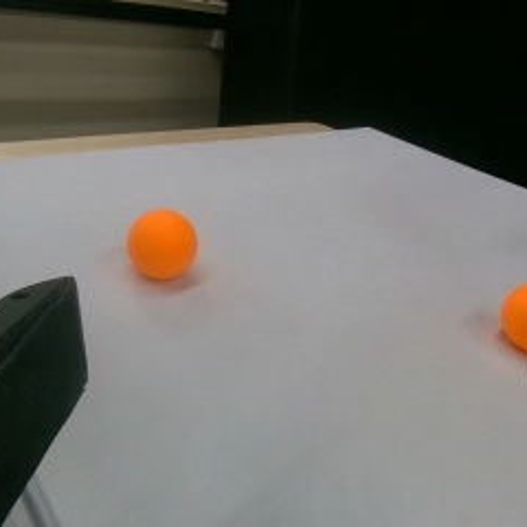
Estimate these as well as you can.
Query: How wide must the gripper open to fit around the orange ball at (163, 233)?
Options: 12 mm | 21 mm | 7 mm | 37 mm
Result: 37 mm
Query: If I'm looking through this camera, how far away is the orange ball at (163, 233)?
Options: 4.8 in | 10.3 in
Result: 10.3 in
